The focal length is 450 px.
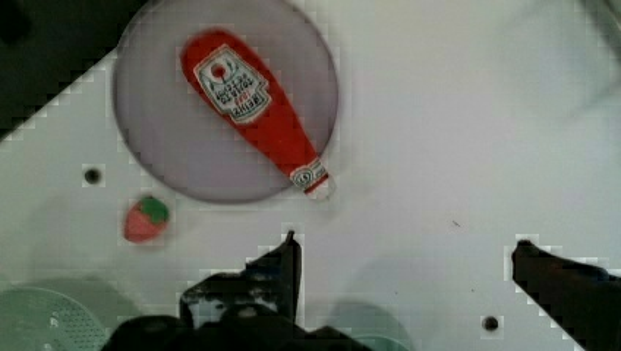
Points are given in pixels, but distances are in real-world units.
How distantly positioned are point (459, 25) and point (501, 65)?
6.4 centimetres

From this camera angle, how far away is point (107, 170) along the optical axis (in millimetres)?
482

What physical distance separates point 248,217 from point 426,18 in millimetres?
294

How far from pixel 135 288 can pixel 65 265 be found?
0.08 metres

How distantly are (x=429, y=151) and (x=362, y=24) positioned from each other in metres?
0.16

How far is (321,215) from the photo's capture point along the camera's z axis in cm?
49.1

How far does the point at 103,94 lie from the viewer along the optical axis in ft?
1.59

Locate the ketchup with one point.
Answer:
[252,110]

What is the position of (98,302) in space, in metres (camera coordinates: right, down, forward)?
(-0.228, 0.137, 0.473)

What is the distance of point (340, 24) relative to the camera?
49.7 cm

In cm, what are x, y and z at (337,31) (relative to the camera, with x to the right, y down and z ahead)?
(2.2, -15.3, 49.7)

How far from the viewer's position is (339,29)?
49.7 centimetres

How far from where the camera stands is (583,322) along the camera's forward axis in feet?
0.42

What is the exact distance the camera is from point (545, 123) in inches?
19.47

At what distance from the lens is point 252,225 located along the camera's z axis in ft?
1.60
